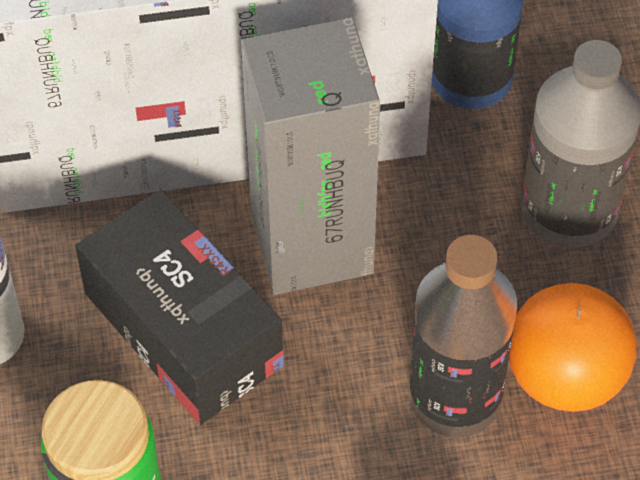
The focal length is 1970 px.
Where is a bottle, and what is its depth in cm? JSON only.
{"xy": [581, 149], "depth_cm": 127.8}
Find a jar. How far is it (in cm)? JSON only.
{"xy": [98, 435], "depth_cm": 115.7}
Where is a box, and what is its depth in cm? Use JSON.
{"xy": [312, 153], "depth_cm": 122.5}
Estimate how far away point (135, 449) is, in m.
1.153
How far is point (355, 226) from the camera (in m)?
1.308
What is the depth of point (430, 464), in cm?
128.9
